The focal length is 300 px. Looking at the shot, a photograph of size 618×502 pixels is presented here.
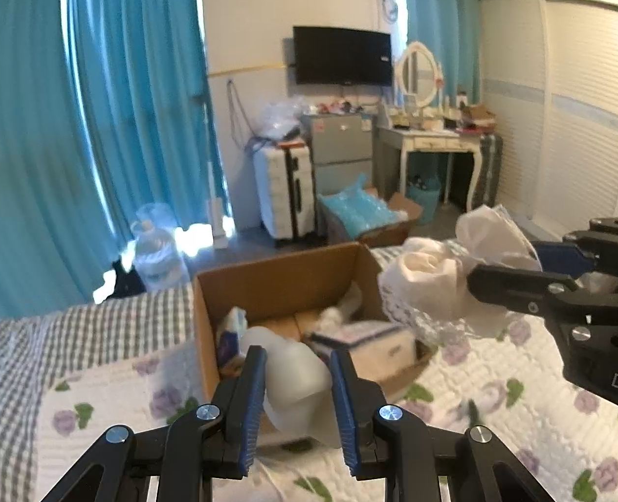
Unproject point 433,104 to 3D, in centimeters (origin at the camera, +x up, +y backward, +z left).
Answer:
(118.8, -206.5, -99.2)

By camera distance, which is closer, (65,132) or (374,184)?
(65,132)

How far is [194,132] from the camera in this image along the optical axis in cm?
188.6

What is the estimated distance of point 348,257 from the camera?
0.41m

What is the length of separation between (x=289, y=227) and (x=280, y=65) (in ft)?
3.68

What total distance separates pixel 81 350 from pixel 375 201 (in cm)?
146.8

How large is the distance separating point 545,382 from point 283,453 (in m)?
0.36

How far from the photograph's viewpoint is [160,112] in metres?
1.71

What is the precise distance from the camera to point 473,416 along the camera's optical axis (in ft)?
0.97

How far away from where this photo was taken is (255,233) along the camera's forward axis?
7.118 feet

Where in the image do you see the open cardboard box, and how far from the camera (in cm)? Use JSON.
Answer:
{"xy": [278, 284], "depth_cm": 38.8}

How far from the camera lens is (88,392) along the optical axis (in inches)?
12.17

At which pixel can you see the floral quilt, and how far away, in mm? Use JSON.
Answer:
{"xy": [494, 420], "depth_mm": 285}

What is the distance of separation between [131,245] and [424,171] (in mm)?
2167

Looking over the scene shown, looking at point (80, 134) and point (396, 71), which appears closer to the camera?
point (80, 134)

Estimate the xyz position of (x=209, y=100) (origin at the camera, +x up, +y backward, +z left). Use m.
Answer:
(1.027, -1.780, 0.647)

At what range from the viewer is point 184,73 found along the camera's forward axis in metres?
1.66

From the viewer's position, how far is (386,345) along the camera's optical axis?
0.903 ft

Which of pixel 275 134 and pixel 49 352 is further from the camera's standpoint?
pixel 275 134
